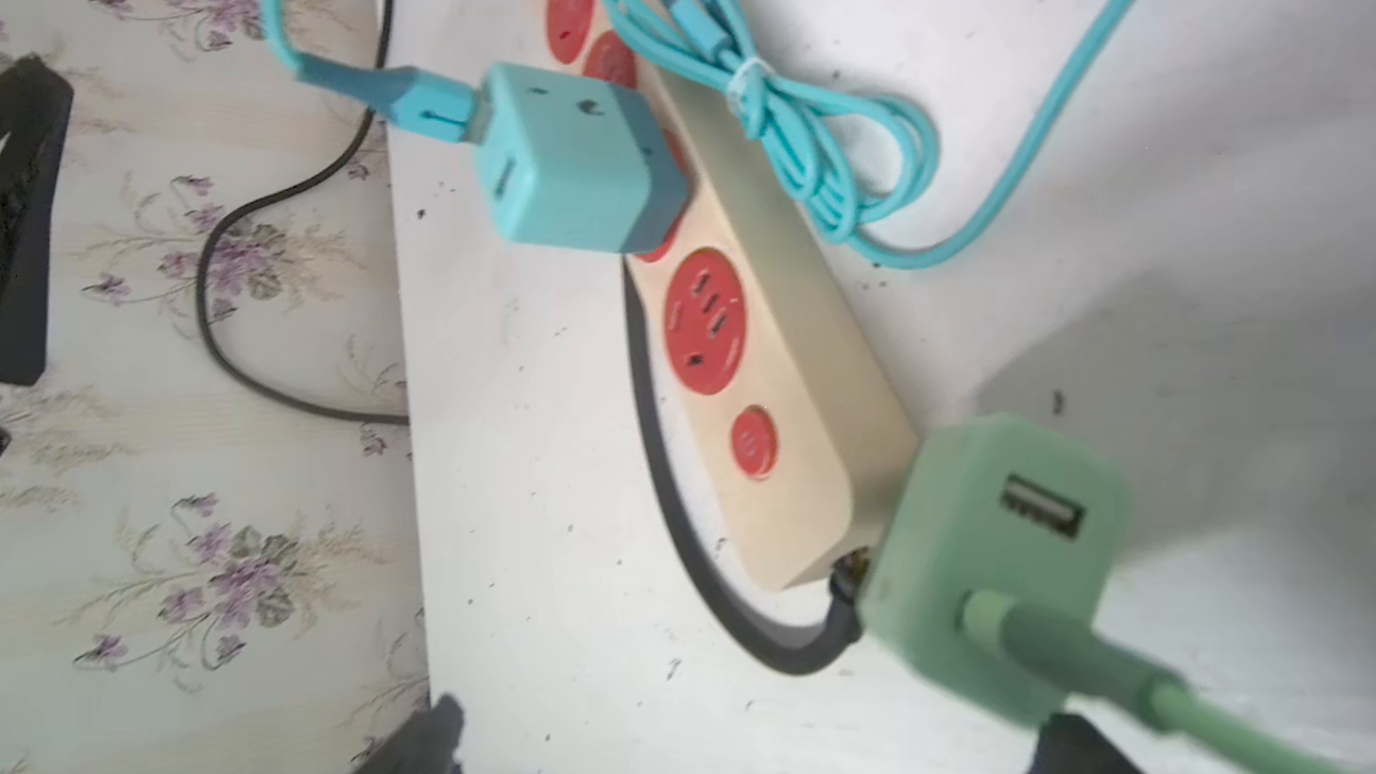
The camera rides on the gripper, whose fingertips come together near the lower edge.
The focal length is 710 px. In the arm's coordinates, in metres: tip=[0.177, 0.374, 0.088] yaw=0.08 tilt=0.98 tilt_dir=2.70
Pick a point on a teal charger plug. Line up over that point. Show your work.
Teal charger plug: at (579, 171)
Going straight down, the gripper lands at: (1069, 595)
Error right in the image ≈ -0.088 m
Error up in the image ≈ 0.086 m
Image right, in the arm's axes = (cos(yaw), sin(yaw)) = (cos(0.08), sin(0.08)) = (0.997, 0.080)
Image up, in the arm's axes = (-sin(yaw), cos(yaw)) = (-0.080, 0.997)
Move = error right * image right + error up * image up = -0.088 * (0.997, 0.080) + 0.086 * (-0.080, 0.997) = (-0.095, 0.079) m
New position = tip + move = (0.177, 0.374) + (-0.095, 0.079) = (0.082, 0.453) m
Length of the move = sqrt((-0.095)^2 + 0.079^2) = 0.124 m
Lined up before the move (within 0.02 m)? 0.124 >= 0.02, so no
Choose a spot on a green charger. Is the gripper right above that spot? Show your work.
Green charger: at (982, 591)
Going straight down, the gripper lands at: (1069, 595)
Error right in the image ≈ 0.012 m, ignoring height (the point only appears left of the landing spot because of the viewpoint)
Error up in the image ≈ 0.016 m
Image right, in the arm's axes = (cos(yaw), sin(yaw)) = (cos(0.08), sin(0.08)) = (0.997, 0.080)
Image up, in the arm's axes = (-sin(yaw), cos(yaw)) = (-0.080, 0.997)
Move = error right * image right + error up * image up = 0.012 * (0.997, 0.080) + 0.016 * (-0.080, 0.997) = (0.011, 0.017) m
New position = tip + move = (0.177, 0.374) + (0.011, 0.017) = (0.188, 0.391) m
Length of the move = sqrt(0.011^2 + 0.017^2) = 0.02025 m
Lined up (within 0.02 m)? 0.02025 >= 0.02, so no
